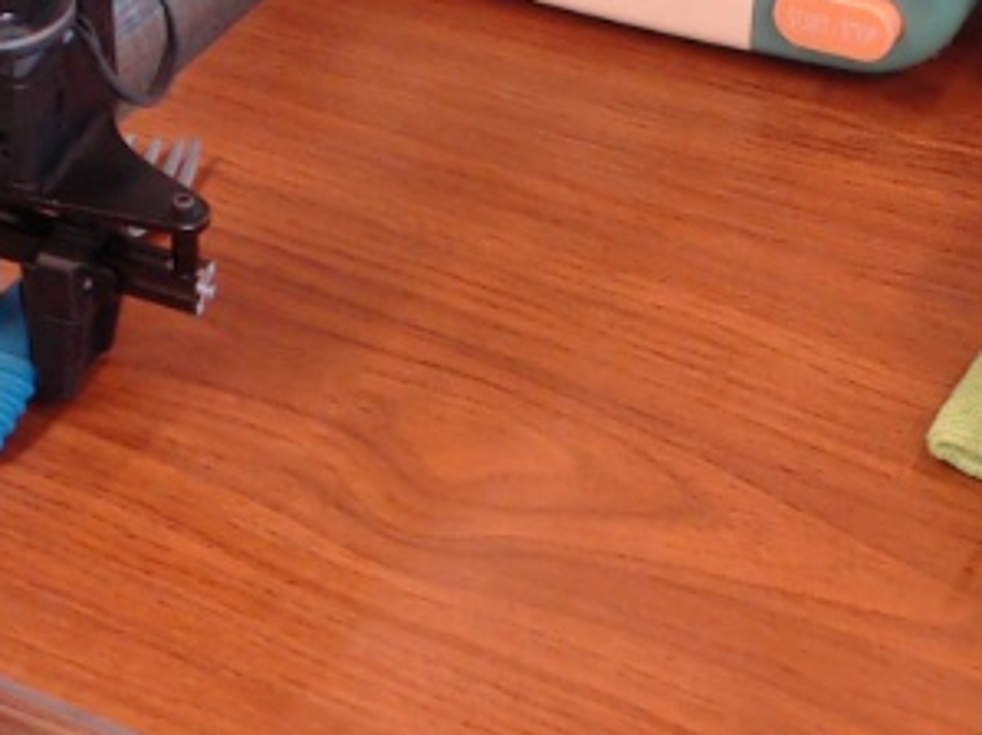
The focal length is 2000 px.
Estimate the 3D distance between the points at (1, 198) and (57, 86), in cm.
2.9
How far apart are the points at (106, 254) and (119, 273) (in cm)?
0.6
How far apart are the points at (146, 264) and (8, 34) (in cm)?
6.8
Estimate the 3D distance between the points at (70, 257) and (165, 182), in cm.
2.9
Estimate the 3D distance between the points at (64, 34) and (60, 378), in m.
0.089
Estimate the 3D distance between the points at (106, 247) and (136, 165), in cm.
2.1
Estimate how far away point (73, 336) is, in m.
0.486
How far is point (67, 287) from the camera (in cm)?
47.5
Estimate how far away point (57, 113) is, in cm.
46.3
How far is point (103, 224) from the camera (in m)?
0.476
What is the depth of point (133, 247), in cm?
48.3
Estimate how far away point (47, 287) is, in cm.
47.6
